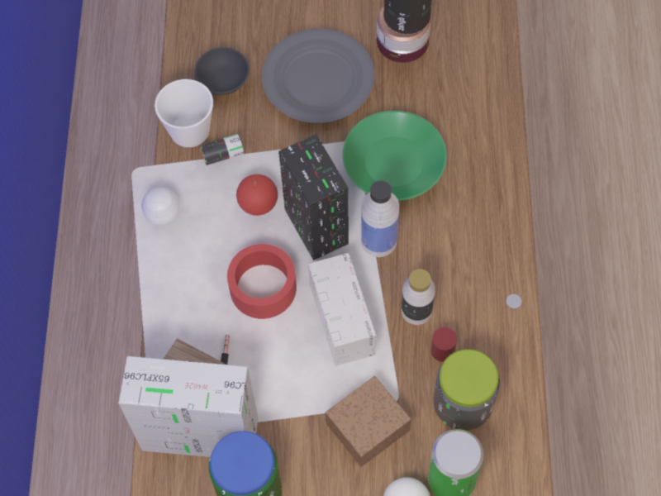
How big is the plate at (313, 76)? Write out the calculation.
True size ≈ 17.8 cm
Edges: (262, 76), (373, 76)
Size in pixels = 373 - 262 = 111 px
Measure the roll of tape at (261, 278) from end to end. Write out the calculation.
True size ≈ 10.9 cm
Edges: (261, 244), (261, 318)
Size in pixels = 318 - 244 = 74 px
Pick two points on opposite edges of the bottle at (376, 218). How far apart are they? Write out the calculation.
True size ≈ 5.2 cm
Edges: (361, 218), (397, 218)
Size in pixels = 397 - 361 = 36 px
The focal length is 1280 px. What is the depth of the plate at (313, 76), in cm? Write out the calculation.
Distance = focal length × true size / size in pixels = 1280 × 17.8 / 111 = 205.3 cm
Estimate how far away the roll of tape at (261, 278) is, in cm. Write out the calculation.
Distance = focal length × true size / size in pixels = 1280 × 10.9 / 74 = 188.5 cm
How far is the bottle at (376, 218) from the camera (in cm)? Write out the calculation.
Distance = focal length × true size / size in pixels = 1280 × 5.2 / 36 = 184.9 cm
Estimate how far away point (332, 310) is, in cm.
179.9
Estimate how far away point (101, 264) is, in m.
2.730
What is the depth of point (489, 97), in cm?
204.1
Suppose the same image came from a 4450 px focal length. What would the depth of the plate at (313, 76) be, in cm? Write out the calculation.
Distance = focal length × true size / size in pixels = 4450 × 17.8 / 111 = 713.6 cm
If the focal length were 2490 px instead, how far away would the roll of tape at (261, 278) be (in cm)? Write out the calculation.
Distance = focal length × true size / size in pixels = 2490 × 10.9 / 74 = 366.8 cm
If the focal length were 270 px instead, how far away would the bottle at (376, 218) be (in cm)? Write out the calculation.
Distance = focal length × true size / size in pixels = 270 × 5.2 / 36 = 39.0 cm
